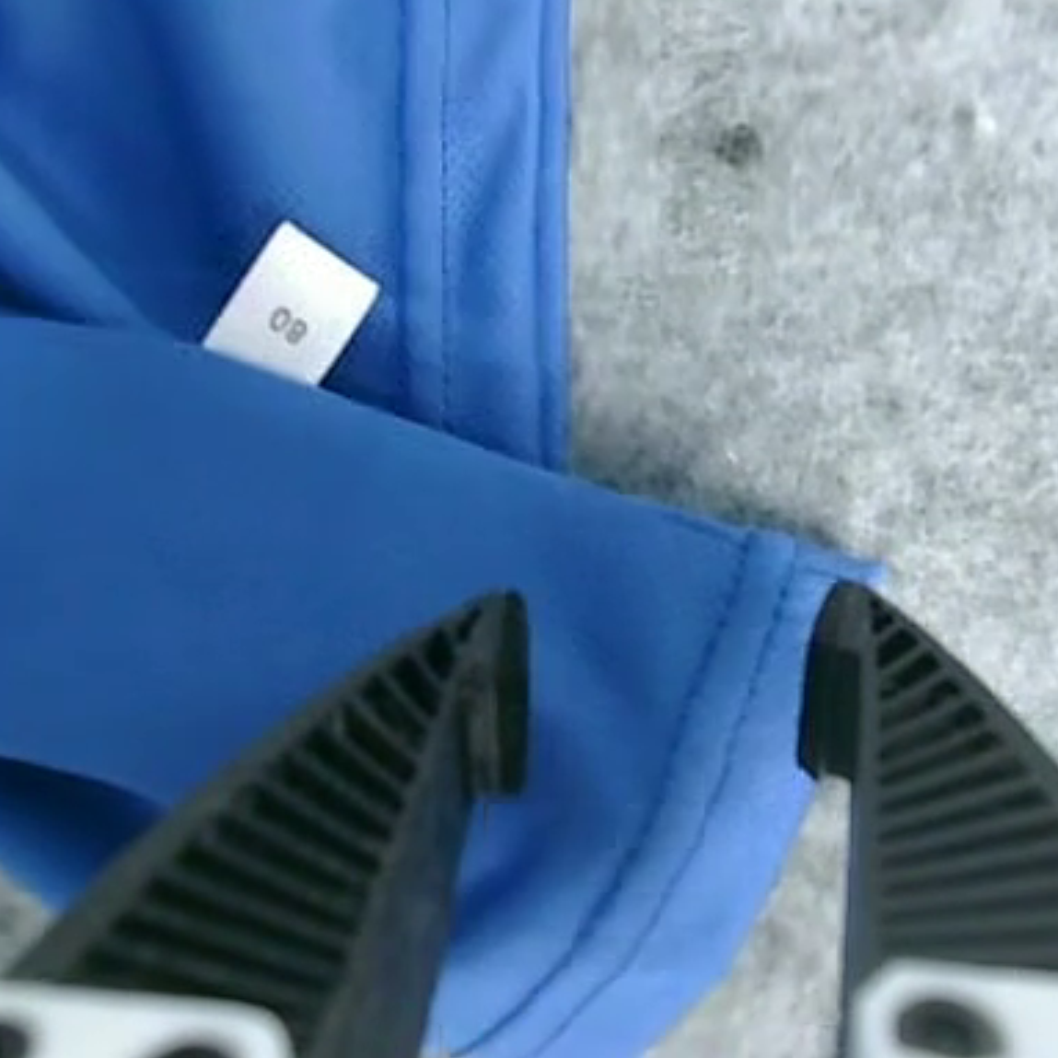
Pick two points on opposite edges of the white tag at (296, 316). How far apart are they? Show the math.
True size ≈ 1.6 cm
Endpoints: (240, 280), (344, 348)
Size in pixels = √((344 − 240)² + (348 − 280)²) = 124 px
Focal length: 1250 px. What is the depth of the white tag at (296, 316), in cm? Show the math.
Depth = focal length × true size ÷ size in pixels = 1250 × 1.6 ÷ 124 = 16.1 cm
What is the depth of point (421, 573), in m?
0.142
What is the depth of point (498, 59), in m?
0.165
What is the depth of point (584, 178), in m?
0.169
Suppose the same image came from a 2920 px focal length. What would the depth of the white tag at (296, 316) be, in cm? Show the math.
Depth = focal length × true size ÷ size in pixels = 2920 × 1.6 ÷ 124 = 37.7 cm
